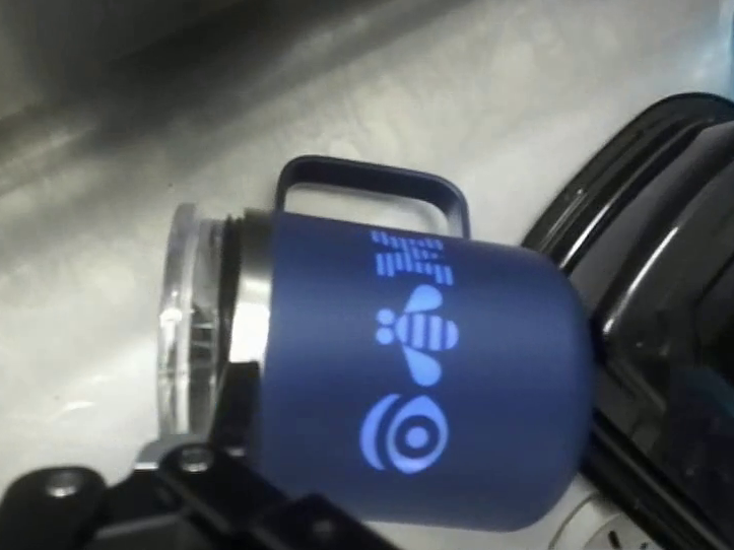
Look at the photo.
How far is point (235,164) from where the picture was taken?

0.265 metres

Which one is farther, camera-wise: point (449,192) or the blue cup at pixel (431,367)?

point (449,192)

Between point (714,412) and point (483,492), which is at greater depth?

point (483,492)

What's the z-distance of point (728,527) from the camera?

0.137 metres

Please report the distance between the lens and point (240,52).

0.267 metres

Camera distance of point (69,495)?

0.101 metres

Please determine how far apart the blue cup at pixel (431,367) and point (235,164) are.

0.117 metres

